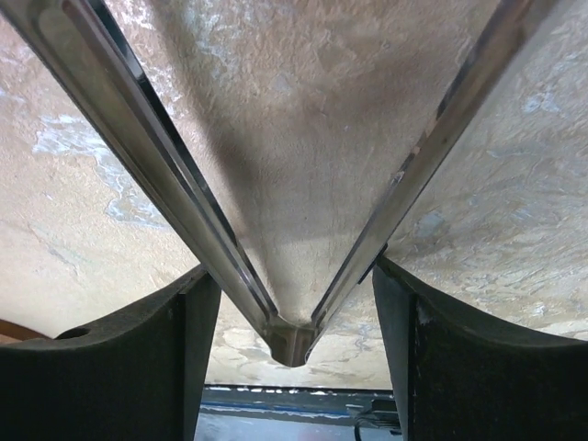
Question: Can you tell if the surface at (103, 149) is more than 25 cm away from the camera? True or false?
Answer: False.

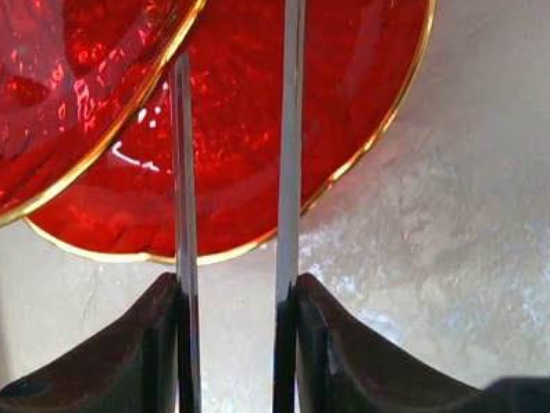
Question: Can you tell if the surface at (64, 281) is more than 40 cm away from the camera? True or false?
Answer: False.

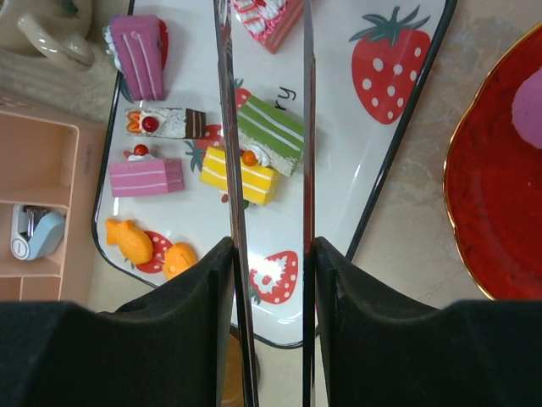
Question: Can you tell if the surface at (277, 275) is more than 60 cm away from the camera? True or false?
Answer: False.

